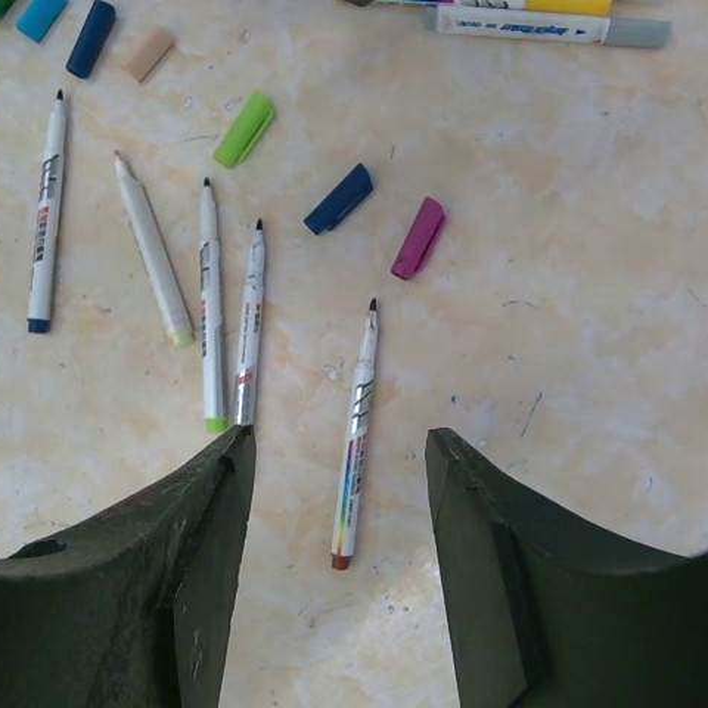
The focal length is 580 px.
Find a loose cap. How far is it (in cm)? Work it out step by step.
Pixel: (337, 198)
Edges: (312, 230), (370, 173)
Apparent span = √((370 - 312)² + (230 - 173)²) = 81 px
Real span ≈ 4.1 cm
Depth = focal length × real span / apparent span = 580 × 4.1 / 81 = 29.4 cm
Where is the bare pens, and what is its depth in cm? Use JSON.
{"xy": [211, 310], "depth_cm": 29.6}
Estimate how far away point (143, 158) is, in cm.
31.5
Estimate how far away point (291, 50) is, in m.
0.311
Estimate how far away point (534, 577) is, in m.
0.068
